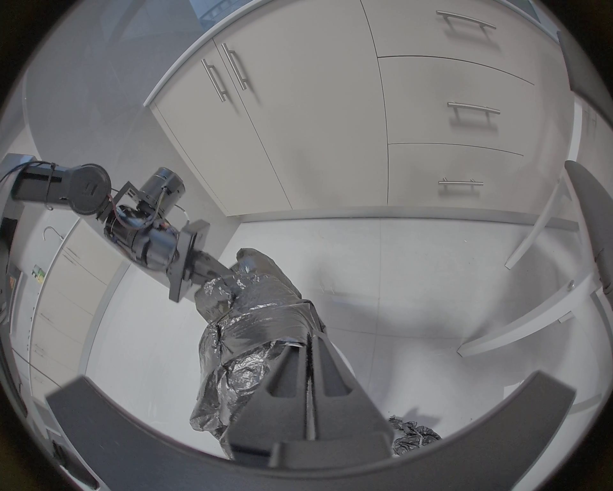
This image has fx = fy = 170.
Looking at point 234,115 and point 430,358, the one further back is point 234,115.
